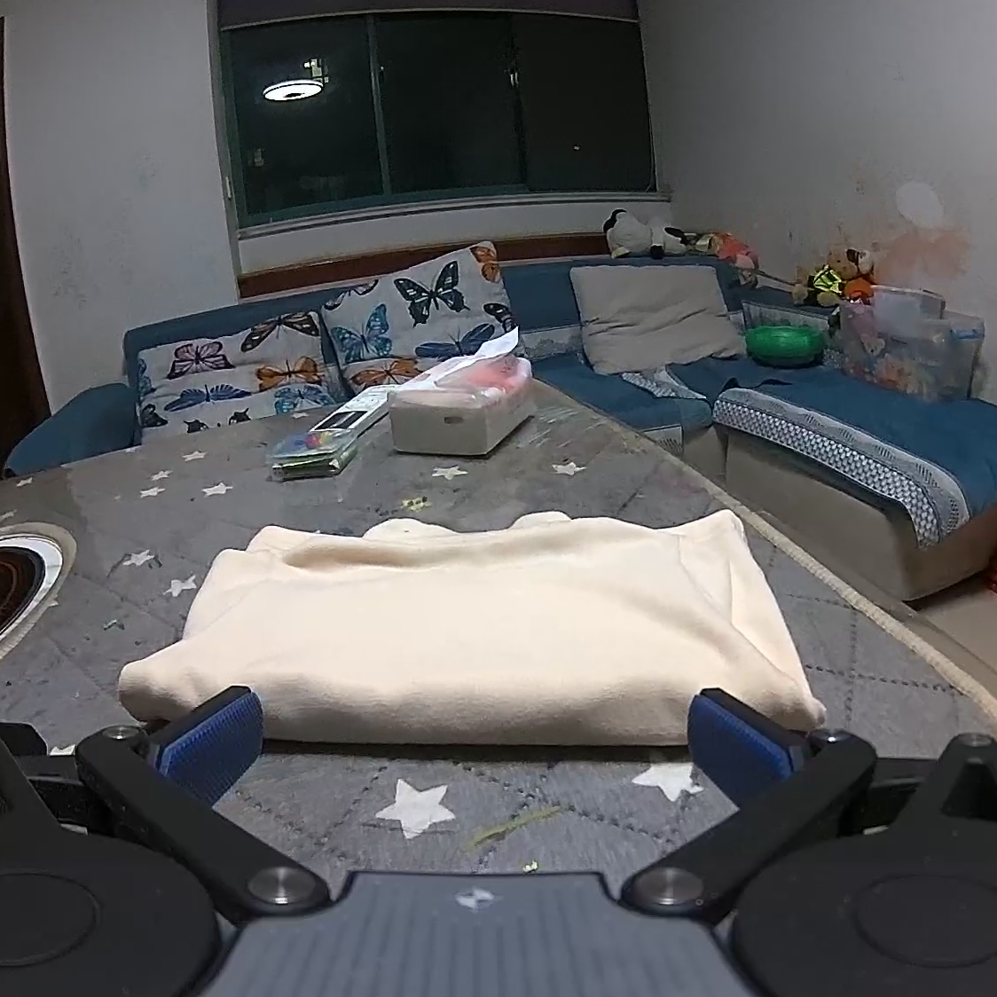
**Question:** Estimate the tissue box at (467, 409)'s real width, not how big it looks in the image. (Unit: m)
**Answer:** 0.068 m

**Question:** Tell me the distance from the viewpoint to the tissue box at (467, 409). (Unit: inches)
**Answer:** 20.0 in

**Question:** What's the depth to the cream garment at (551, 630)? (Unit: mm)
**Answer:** 258 mm

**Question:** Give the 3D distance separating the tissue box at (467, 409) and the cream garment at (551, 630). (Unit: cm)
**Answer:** 28.5 cm

